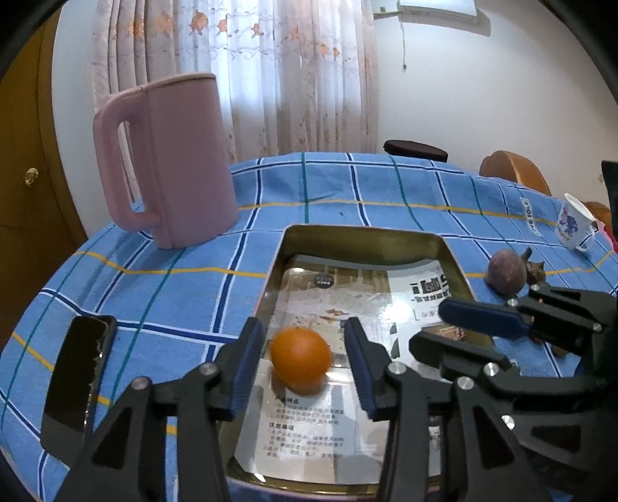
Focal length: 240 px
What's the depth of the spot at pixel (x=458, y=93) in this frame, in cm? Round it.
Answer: 147 cm
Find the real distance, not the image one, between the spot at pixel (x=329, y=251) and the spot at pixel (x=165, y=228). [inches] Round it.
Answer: 8 in
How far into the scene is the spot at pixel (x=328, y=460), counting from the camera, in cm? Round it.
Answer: 10 cm
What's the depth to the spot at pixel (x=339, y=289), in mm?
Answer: 207 mm
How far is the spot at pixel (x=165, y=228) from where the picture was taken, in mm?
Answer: 255 mm
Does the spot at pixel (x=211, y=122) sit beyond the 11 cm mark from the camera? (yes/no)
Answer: Yes
